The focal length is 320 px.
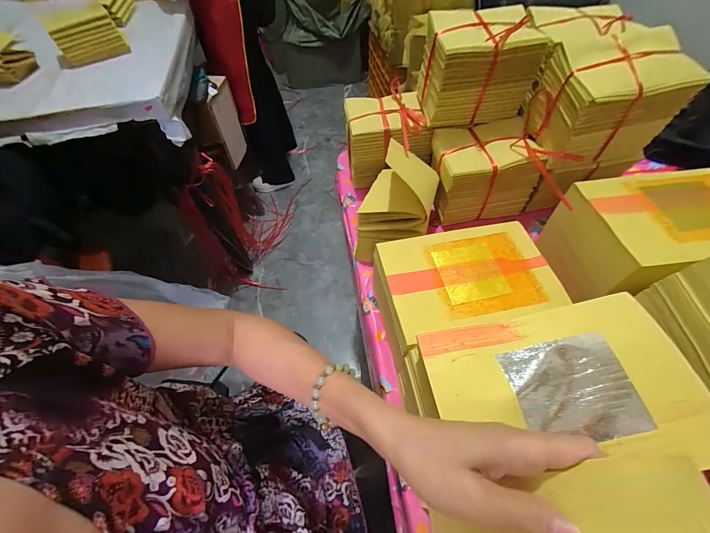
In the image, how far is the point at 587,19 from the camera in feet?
1.73

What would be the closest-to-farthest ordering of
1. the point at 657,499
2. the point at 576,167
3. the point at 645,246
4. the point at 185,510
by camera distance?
the point at 657,499
the point at 185,510
the point at 645,246
the point at 576,167

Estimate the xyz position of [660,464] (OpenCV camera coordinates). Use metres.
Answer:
(0.156, 0.101, 0.163)

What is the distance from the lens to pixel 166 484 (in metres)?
0.23

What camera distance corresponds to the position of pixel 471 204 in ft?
1.96

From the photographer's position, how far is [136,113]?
812 millimetres

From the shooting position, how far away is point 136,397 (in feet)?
0.89

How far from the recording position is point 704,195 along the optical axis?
44.9 centimetres

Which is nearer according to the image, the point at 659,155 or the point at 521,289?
the point at 521,289

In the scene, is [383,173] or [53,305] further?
[383,173]

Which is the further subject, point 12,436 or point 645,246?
point 645,246

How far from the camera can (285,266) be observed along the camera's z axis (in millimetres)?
1506

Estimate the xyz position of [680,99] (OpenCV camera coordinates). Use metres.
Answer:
(0.458, -0.235, 0.452)

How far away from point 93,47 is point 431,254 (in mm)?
1167

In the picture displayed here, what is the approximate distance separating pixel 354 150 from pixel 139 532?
596 millimetres

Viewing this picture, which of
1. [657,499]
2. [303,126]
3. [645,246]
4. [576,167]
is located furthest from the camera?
[303,126]

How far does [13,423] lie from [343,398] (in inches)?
7.56

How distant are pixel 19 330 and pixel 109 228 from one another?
144.5 centimetres

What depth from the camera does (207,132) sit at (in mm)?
1247

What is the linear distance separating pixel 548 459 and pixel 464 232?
357mm

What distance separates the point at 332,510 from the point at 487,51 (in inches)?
30.16

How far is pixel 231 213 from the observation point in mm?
1287

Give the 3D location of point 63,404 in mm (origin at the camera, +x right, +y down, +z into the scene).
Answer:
(-176, 84, 194)
